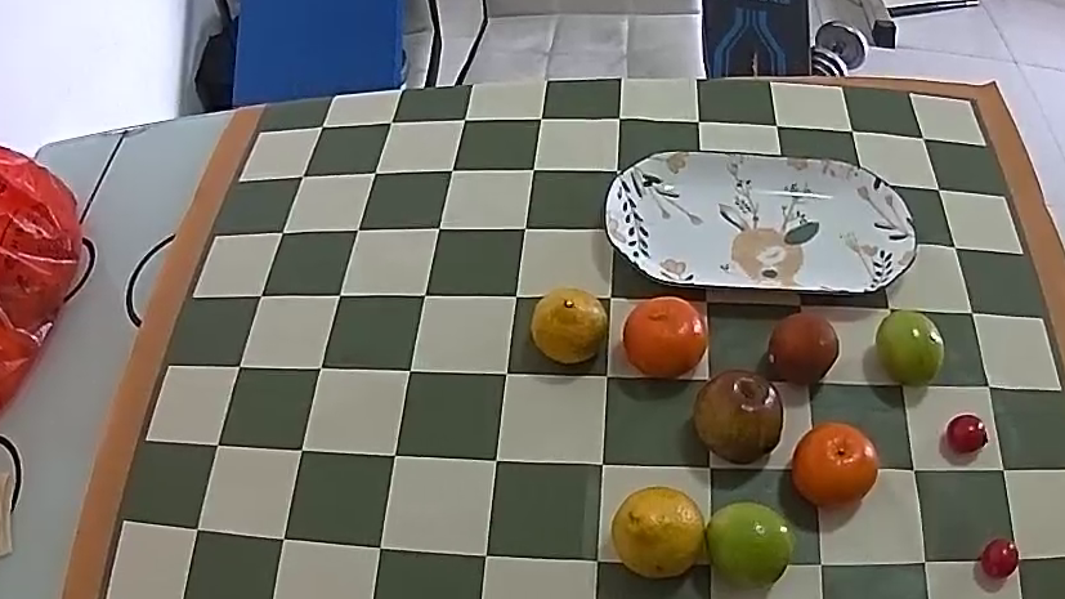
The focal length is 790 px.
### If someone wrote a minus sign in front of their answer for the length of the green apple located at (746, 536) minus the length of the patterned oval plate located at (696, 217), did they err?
no

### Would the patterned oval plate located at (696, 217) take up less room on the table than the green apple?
no

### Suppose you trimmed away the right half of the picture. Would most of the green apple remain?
no

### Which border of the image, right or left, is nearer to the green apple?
right

